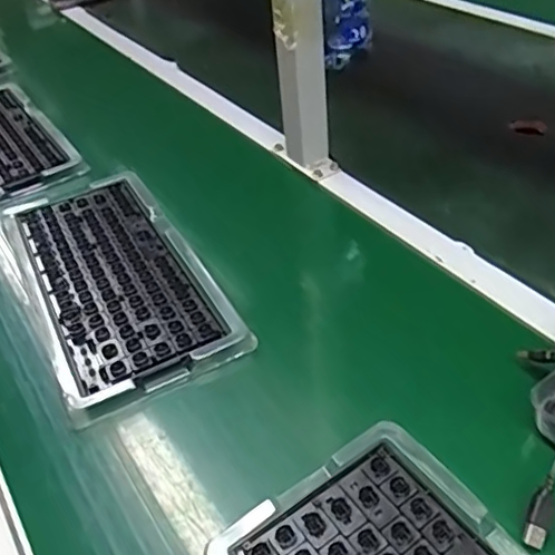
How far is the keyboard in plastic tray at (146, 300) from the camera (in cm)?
63.8
